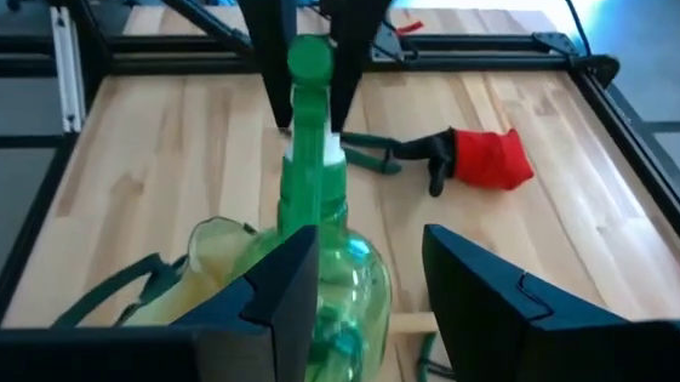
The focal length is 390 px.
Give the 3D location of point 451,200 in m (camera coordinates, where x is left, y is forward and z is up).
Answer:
(-0.134, 0.477, -0.011)

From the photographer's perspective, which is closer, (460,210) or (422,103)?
(460,210)

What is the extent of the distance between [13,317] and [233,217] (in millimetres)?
218

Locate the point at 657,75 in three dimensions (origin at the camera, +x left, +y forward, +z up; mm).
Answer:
(-1700, 2063, 617)

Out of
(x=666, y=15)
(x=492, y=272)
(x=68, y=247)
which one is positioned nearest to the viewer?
(x=492, y=272)

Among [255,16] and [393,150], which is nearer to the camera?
[255,16]

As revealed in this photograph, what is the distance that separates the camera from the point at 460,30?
0.66 meters

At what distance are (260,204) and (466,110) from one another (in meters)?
0.33

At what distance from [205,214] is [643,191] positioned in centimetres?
54.7

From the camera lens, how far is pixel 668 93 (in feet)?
6.50

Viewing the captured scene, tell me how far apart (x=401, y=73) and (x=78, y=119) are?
45.7cm

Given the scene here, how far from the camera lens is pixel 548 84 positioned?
0.61 metres

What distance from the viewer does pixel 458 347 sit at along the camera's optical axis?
3.32 inches

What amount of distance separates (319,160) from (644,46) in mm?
2842

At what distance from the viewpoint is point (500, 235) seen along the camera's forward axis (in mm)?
453

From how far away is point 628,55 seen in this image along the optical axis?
7.079 ft

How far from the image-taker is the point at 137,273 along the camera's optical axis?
11.39 inches

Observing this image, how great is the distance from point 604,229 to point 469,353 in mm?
483

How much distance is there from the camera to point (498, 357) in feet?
0.22

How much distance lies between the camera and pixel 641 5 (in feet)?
8.13

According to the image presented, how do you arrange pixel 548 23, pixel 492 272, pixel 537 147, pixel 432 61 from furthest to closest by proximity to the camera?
pixel 548 23, pixel 432 61, pixel 537 147, pixel 492 272

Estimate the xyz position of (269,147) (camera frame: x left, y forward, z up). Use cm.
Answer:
(9.1, 50.8, 5.7)

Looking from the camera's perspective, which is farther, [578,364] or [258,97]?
[258,97]
